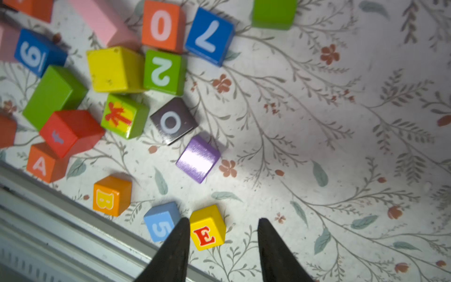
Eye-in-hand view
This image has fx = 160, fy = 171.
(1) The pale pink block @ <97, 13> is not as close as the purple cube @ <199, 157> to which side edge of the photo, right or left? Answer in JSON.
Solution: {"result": "right"}
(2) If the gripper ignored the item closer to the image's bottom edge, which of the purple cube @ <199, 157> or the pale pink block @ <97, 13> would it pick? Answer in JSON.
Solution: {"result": "the pale pink block"}
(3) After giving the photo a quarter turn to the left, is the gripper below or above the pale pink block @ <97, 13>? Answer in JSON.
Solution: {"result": "above"}
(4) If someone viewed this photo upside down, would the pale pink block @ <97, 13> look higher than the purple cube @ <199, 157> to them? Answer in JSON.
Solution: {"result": "no"}
